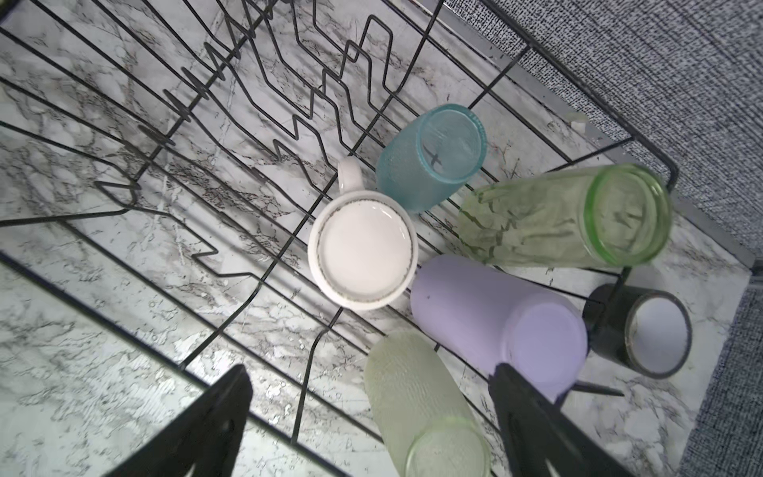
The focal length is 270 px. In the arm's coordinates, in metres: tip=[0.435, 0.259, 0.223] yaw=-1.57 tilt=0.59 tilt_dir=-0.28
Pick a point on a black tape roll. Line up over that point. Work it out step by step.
Black tape roll: pixel (643, 330)
Spot straight below the gripper: (339, 300)
Error right in the picture ≈ 0.355 m
Error up in the picture ≈ -0.033 m
Picture right, in the arm's axes = (cos(yaw), sin(yaw)) = (cos(-1.57), sin(-1.57)) = (0.001, -1.000)
Picture up, in the arm's axes = (-sin(yaw), cos(yaw)) = (1.000, 0.001)
Move = error right · picture right + error up · picture up = 0.355 · (0.001, -1.000) + (-0.033) · (1.000, 0.001) = (-0.033, -0.355) m
New position = tip + move = (0.435, 0.259) + (-0.033, -0.355) = (0.402, -0.096) m
Length of the move = √((-0.033)² + (-0.355)²) = 0.357 m
Lined up already (within 0.02 m)? 0.357 ≥ 0.02, so no
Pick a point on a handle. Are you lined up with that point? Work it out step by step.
Handle: pixel (350, 175)
Spot straight below the gripper: (339, 300)
Error right in the picture ≈ 0.001 m
Error up in the picture ≈ 0.103 m
Picture right, in the arm's axes = (cos(yaw), sin(yaw)) = (cos(-1.57), sin(-1.57)) = (0.001, -1.000)
Picture up, in the arm's axes = (-sin(yaw), cos(yaw)) = (1.000, 0.001)
Move = error right · picture right + error up · picture up = 0.001 · (0.001, -1.000) + 0.103 · (1.000, 0.001) = (0.103, -0.001) m
New position = tip + move = (0.435, 0.259) + (0.103, -0.001) = (0.538, 0.258) m
Length of the move = √(0.103² + (-0.001)²) = 0.103 m
Lined up (within 0.02 m)? 0.103 ≥ 0.02, so no
